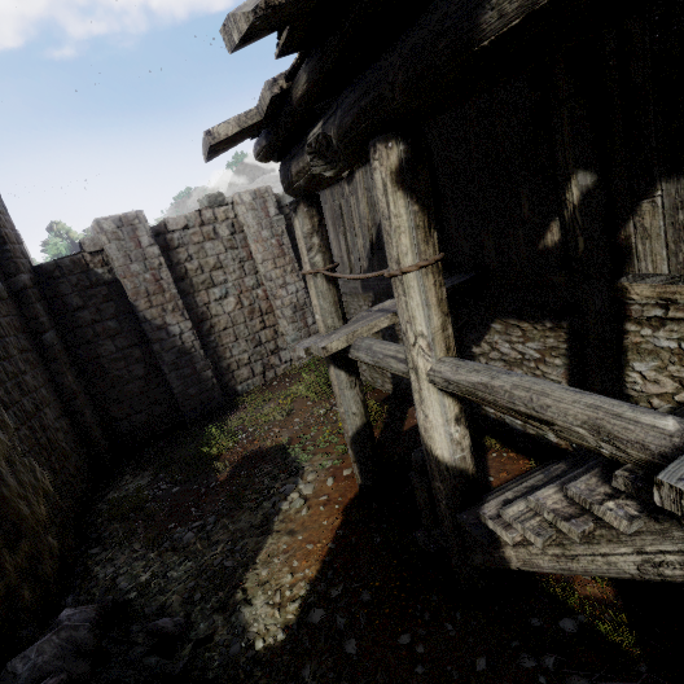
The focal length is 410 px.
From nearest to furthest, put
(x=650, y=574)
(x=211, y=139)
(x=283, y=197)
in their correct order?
(x=650, y=574) < (x=211, y=139) < (x=283, y=197)

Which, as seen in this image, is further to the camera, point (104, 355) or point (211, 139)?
point (104, 355)

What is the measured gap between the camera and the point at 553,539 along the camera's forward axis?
2765mm

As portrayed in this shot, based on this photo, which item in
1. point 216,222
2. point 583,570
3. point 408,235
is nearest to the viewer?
point 583,570

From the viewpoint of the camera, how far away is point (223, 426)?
1149cm

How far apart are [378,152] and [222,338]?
11291 mm

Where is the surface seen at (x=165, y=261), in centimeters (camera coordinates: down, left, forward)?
(-246, 537, 1240)

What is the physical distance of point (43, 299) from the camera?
10369mm

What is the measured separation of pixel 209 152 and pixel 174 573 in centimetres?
578

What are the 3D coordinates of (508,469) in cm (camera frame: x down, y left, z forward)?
(181, -236, 597)

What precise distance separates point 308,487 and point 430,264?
5065 mm

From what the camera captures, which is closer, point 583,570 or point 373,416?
point 583,570

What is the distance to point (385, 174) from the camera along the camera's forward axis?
10.5 ft

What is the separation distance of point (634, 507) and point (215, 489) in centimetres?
755

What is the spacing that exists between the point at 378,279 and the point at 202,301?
7.05 m

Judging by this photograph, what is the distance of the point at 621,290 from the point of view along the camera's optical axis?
414 centimetres

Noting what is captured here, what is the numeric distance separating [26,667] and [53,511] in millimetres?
3606

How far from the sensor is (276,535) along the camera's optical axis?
6.16 m

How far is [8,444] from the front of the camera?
6693 millimetres

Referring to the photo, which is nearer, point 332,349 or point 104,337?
point 332,349

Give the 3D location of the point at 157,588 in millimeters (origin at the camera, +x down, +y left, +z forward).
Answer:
(3525, 2649, 5810)

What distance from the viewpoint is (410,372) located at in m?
3.76

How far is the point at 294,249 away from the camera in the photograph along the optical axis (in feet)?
49.3
